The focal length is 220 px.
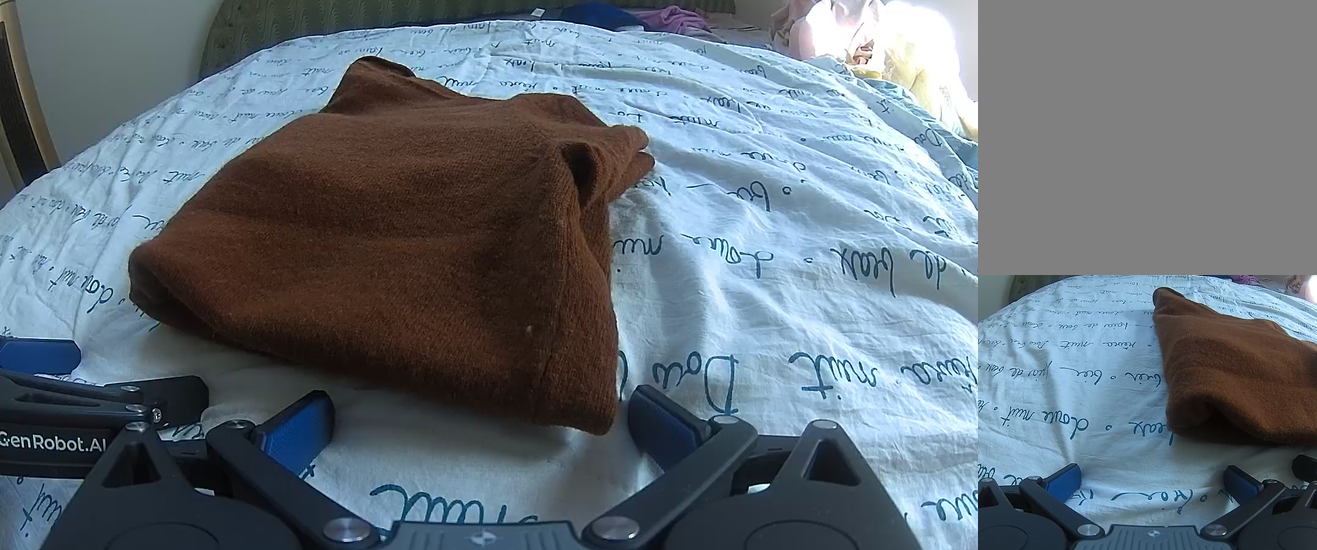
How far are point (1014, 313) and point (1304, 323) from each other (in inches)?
25.52

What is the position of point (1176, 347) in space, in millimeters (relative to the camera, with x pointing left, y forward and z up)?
(-24, 176, 55)

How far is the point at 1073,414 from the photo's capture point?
0.176 m

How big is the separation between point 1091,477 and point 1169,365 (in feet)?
0.341

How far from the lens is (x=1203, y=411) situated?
0.133 metres

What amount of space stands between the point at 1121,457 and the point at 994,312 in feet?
3.461

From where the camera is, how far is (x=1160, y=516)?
0.115 metres

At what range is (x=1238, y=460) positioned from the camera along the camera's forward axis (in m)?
0.142

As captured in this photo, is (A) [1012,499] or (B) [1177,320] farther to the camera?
(B) [1177,320]

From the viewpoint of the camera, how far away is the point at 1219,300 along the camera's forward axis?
0.429 meters

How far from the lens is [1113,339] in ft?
0.905

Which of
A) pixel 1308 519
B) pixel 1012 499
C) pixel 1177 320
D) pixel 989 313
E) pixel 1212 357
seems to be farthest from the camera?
pixel 989 313

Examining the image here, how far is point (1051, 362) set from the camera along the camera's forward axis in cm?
22.9

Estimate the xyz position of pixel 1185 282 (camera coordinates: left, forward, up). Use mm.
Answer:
(-100, 500, 349)

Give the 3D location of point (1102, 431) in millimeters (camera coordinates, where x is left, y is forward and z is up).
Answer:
(34, 163, -14)

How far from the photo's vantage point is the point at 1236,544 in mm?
53

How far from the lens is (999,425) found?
0.540 ft

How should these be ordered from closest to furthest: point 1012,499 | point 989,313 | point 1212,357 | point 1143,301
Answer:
point 1012,499
point 1212,357
point 1143,301
point 989,313

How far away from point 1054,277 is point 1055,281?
23 mm

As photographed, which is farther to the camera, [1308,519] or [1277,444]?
[1277,444]

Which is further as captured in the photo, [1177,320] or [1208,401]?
[1177,320]

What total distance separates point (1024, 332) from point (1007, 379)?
131 millimetres

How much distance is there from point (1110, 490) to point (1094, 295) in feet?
1.481
